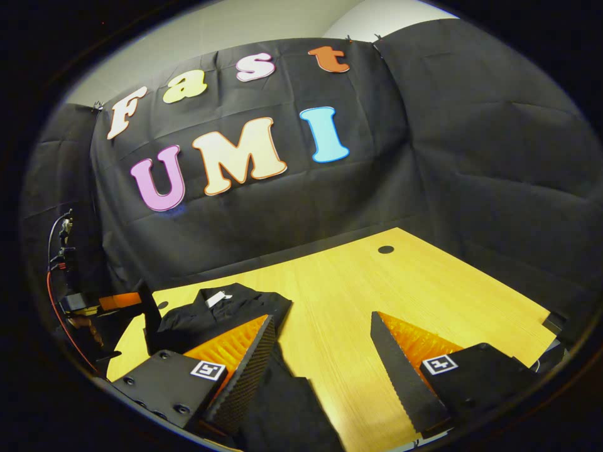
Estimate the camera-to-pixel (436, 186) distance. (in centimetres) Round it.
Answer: Approximately 83 centimeters
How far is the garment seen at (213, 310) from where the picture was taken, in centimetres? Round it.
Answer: Approximately 50 centimeters
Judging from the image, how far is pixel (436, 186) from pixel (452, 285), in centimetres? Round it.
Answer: Approximately 66 centimeters
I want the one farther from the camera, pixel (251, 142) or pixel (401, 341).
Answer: Pixel (251, 142)
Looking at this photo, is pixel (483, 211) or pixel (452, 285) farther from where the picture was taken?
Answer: Pixel (483, 211)
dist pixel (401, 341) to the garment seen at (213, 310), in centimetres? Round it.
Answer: Approximately 55 centimeters
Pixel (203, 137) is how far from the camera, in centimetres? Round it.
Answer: Approximately 72 centimeters
